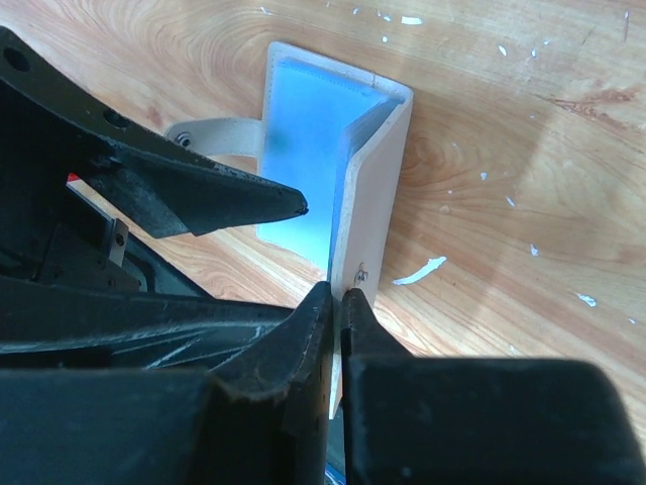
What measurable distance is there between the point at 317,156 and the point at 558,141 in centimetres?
10.7

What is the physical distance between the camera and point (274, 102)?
8.38 inches

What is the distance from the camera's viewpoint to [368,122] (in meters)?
0.155

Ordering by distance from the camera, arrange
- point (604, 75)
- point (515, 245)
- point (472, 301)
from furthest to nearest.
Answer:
point (472, 301)
point (515, 245)
point (604, 75)

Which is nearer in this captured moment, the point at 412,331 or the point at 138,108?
the point at 412,331

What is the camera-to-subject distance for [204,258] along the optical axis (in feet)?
1.042

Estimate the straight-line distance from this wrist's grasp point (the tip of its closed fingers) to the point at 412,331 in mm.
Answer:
81

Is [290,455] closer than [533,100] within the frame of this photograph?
Yes

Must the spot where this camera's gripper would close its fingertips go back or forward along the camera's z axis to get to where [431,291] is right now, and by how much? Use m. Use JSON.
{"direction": "forward", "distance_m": 0.050}

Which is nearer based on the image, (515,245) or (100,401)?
(100,401)

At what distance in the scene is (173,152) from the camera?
6.67 inches

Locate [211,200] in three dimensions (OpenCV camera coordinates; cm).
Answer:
(-4.6, -1.7, 18.4)

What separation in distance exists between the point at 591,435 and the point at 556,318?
6.06 inches

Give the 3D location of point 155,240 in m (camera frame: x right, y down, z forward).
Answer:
(-0.132, -0.001, 0.354)

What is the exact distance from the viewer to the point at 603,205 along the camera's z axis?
14.1 cm

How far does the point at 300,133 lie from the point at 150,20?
0.133 m

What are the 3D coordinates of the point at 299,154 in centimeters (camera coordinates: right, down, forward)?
(-1.1, -4.4, 21.5)

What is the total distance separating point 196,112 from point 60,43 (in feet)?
0.548

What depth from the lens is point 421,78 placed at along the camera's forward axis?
16.8 cm

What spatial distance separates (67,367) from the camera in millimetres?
140

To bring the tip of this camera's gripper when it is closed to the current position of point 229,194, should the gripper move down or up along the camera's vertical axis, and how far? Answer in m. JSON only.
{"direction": "up", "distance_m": 0.037}

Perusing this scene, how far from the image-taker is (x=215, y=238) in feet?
0.986

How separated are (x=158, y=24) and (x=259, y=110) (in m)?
0.091

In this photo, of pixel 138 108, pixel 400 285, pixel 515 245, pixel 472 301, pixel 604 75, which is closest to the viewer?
pixel 604 75

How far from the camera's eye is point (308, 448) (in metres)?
0.072

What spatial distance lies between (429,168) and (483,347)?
8.4 centimetres

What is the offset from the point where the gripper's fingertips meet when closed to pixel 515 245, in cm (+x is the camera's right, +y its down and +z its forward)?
(7.0, -1.6, 1.6)
